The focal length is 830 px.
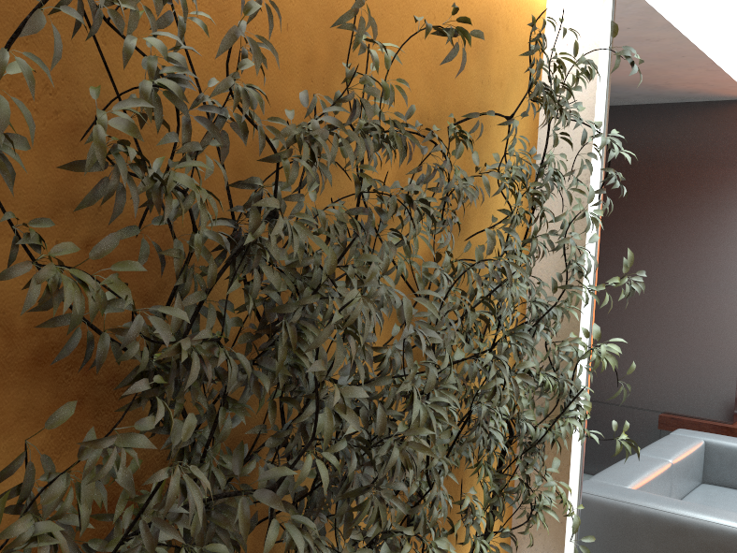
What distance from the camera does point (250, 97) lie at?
1.68 m

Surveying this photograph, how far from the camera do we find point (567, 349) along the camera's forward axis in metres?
3.28

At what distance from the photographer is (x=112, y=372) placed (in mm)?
1866

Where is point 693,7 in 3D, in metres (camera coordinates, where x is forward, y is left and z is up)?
(4.55, -1.79, 1.48)

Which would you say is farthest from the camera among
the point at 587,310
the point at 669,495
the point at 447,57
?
the point at 669,495

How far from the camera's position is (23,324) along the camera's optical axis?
1.68m

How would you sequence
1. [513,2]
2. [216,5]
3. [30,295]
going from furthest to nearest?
[513,2] > [216,5] > [30,295]

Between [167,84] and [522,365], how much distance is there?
1.37 meters

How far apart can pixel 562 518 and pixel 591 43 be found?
202 centimetres

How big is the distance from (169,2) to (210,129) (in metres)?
0.33

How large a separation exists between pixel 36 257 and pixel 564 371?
212 centimetres

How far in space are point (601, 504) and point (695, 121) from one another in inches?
140

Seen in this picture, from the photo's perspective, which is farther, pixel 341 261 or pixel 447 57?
pixel 447 57

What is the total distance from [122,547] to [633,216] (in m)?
5.80

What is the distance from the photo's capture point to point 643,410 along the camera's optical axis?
257 inches

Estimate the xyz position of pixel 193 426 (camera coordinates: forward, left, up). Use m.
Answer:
(1.46, 0.31, -0.26)

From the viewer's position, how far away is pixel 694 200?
6.30 metres

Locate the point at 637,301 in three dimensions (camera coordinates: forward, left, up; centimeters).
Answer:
(655, -212, -20)

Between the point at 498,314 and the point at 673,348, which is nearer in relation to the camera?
the point at 498,314

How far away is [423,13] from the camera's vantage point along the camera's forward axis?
9.19 ft

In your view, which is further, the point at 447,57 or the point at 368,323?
the point at 447,57

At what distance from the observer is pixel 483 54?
10.4 ft

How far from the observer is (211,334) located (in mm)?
1665
